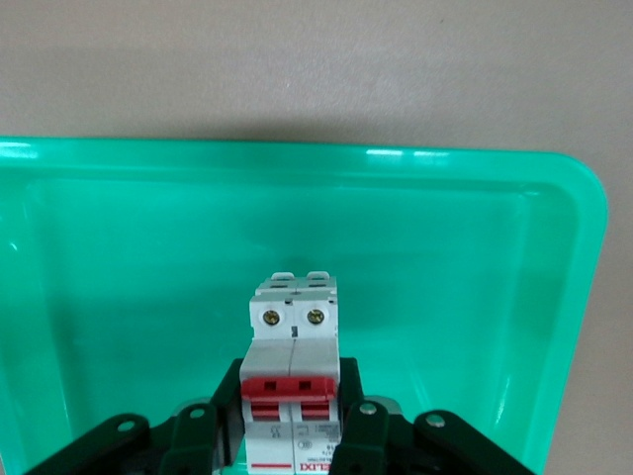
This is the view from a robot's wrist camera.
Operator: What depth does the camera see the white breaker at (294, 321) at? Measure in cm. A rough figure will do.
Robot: ~16 cm
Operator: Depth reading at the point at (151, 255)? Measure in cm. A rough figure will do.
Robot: ~22 cm
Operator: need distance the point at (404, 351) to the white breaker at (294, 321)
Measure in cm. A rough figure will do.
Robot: ~11 cm
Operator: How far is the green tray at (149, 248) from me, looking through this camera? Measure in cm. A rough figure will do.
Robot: ~22 cm
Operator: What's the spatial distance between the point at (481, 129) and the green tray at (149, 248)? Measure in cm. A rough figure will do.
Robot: ~20 cm
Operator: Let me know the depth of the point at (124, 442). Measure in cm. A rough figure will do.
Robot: ~10 cm
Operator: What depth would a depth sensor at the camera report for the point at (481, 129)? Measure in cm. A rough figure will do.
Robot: ~20 cm
